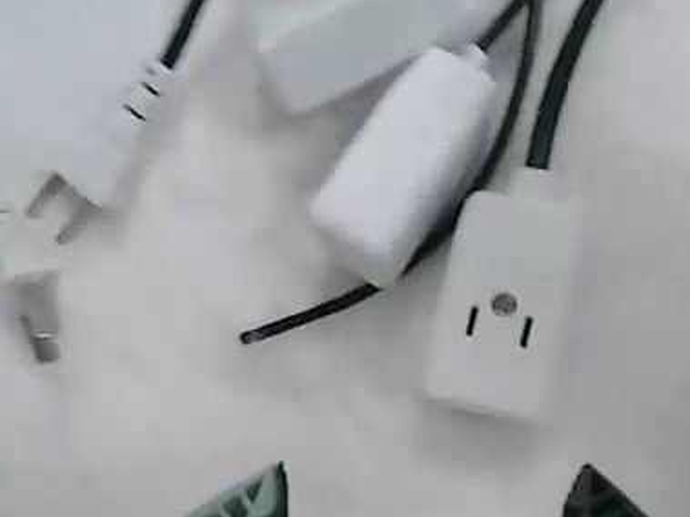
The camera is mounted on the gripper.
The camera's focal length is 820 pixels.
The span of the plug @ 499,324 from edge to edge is 1.0 in.
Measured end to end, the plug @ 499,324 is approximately 2.2 in.
